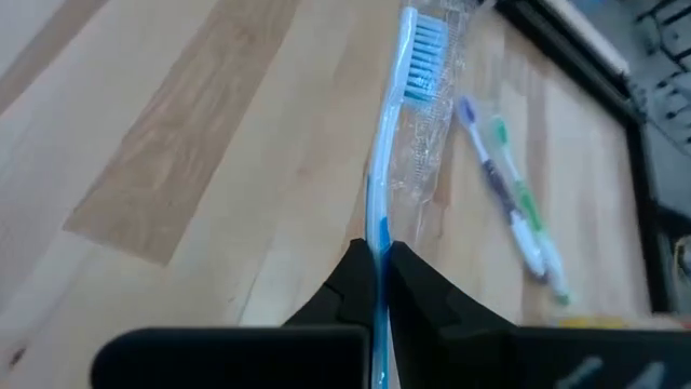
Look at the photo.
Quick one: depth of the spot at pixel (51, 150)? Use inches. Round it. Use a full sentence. In this image, the depth of the spot at pixel (51, 150) is roughly 6 in.
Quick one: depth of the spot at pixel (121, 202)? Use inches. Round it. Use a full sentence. In this image, the depth of the spot at pixel (121, 202) is roughly 7 in.
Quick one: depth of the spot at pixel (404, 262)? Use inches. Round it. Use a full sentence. In this image, the depth of the spot at pixel (404, 262) is roughly 3 in.
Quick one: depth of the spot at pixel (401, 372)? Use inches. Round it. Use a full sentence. In this image, the depth of the spot at pixel (401, 372) is roughly 3 in.
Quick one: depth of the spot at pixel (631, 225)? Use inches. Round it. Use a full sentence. In this image, the depth of the spot at pixel (631, 225) is roughly 17 in.
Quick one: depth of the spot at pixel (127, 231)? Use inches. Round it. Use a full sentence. In this image, the depth of the spot at pixel (127, 231) is roughly 7 in.
